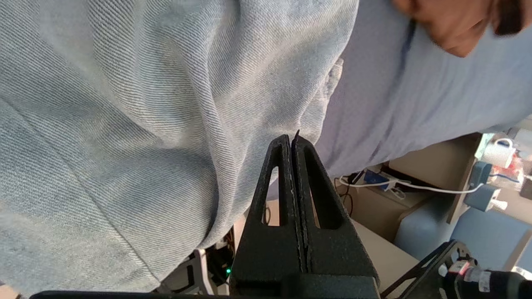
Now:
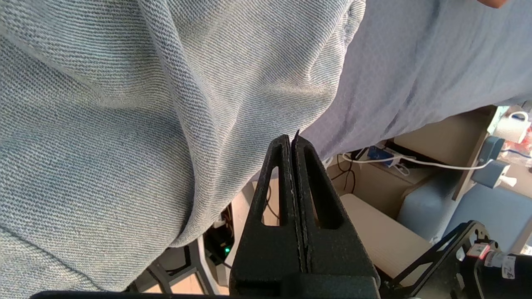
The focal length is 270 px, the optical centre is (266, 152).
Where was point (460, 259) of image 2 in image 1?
[443, 275]
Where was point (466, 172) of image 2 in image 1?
[458, 195]
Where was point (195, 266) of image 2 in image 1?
[198, 286]
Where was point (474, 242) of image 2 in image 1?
[455, 260]
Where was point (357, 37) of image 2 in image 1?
[338, 88]
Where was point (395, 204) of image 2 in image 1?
[392, 227]
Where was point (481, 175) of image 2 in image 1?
[473, 198]
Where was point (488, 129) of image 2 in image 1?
[476, 155]
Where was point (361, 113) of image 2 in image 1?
[346, 145]
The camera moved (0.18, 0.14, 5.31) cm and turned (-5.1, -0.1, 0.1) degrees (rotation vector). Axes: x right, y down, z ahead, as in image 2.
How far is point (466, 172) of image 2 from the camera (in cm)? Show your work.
Match in image 1: (458, 195)
Lens distortion: small
With the camera's turn undone = (458, 195) rotated by (5.1, 0.1, -0.1) degrees = (457, 170)
Disparity in x = 457 - 466 = -9 px, too small to triangulate
Estimated depth ≈ 104.4 cm
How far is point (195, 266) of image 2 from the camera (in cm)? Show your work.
Match in image 1: (198, 286)
Lens distortion: small
With the camera's turn undone = (198, 286) rotated by (5.1, 0.1, -0.1) degrees = (201, 257)
Disparity in y = 257 - 266 = -9 px, too small to triangulate
Estimated depth ≈ 62.4 cm
